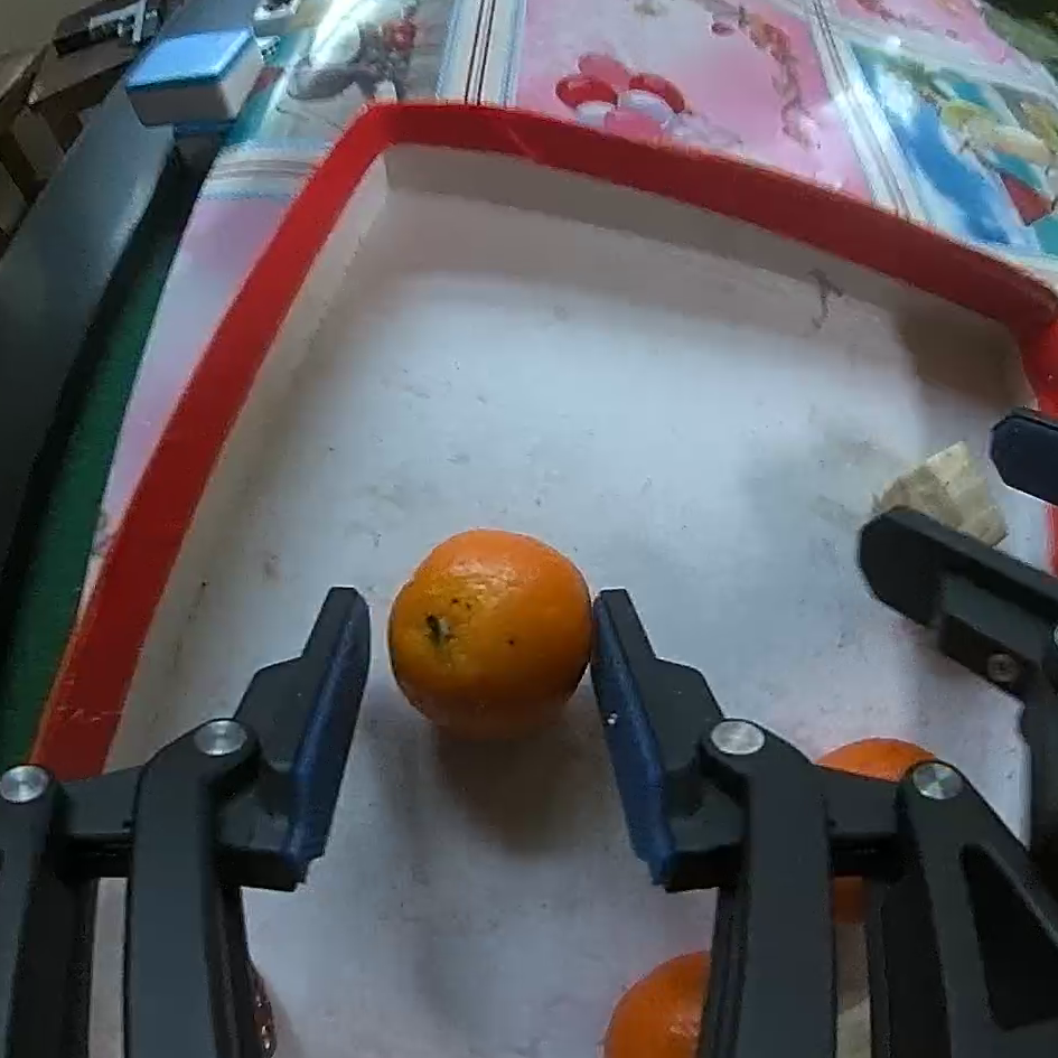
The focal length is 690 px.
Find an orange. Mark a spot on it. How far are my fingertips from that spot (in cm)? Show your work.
Where the fingertips would meet: pixel (477, 607), depth ≈ 13.1 cm
Orange: pixel (493, 635), depth ≈ 10.0 cm
Ahead = object depth - fingertip depth = 10.0 - 13.1 = -3.1 cm
Right of the fingertips ≈ 0.2 cm
Down from the fingertips ≈ -0.4 cm
Total distance = √(ahead² + right² + down²) = √((-3.1)² + 0.2² + (-0.4)²) = 3.1 cm
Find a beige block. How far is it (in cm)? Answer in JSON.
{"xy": [952, 477], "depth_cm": 11.8}
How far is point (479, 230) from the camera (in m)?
0.179
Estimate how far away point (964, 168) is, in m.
0.203
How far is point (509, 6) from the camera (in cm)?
20.9
